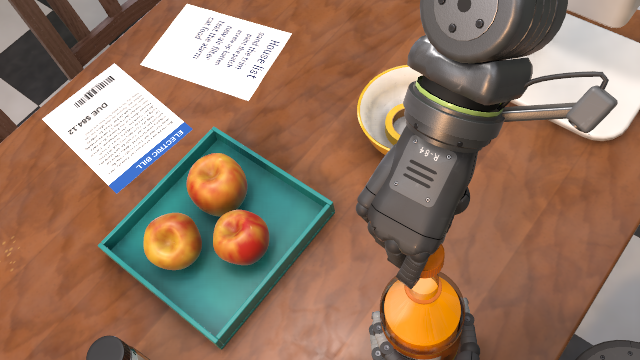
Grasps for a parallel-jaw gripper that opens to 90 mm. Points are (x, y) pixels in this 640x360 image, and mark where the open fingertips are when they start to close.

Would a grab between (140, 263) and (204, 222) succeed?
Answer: Yes

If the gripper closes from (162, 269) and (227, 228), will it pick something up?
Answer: No

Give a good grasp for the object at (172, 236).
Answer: [[143, 267], [203, 220]]

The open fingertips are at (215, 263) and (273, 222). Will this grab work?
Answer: Yes

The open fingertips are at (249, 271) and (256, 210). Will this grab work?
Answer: Yes

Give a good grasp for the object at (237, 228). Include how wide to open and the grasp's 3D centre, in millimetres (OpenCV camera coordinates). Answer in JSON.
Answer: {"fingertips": [[210, 259], [274, 222]], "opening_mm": 88, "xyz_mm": [-93, 73, 739]}

